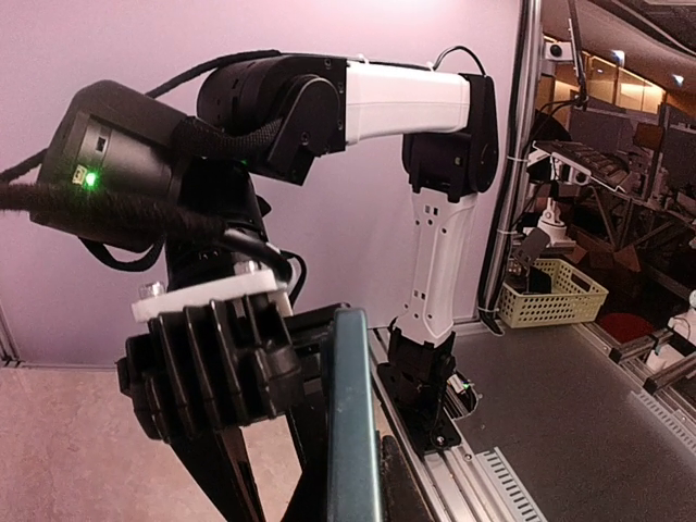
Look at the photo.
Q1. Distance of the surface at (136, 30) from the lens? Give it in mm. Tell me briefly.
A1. Looks like 439 millimeters.

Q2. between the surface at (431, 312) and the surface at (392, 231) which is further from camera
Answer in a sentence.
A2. The surface at (392, 231) is further away.

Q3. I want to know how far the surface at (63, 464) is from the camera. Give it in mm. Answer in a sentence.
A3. The depth is 371 millimeters.

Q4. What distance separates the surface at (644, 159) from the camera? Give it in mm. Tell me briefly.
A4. Approximately 2621 millimeters.

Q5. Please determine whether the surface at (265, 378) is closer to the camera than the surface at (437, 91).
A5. yes

